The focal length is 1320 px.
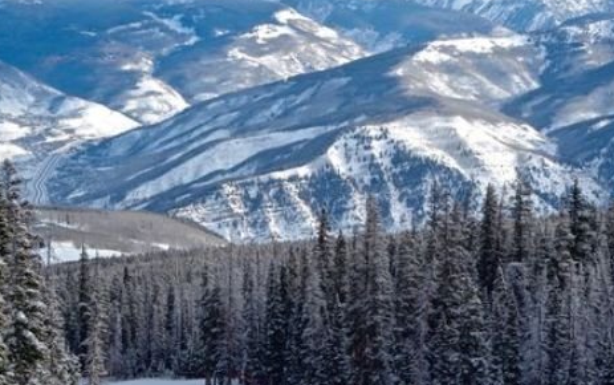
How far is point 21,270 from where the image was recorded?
4584 cm

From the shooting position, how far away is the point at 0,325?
4076cm

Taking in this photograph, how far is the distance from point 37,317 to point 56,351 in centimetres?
1032

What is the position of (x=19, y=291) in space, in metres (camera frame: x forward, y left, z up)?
(45.58, 9.79, -3.37)

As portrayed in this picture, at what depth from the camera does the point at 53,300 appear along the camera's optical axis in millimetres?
60287

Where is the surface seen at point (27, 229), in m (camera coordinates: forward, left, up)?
(48.13, 10.05, -1.32)

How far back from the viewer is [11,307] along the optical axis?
1764 inches

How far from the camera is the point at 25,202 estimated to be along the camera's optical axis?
50237 mm

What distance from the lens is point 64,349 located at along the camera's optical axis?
200 ft

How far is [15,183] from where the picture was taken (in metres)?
49.5

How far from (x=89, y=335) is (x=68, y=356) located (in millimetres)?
9464

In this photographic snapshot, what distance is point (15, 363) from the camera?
44443 millimetres

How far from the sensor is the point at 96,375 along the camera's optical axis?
231 feet

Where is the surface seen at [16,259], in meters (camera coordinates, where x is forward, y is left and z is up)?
(46.11, 9.99, -2.31)
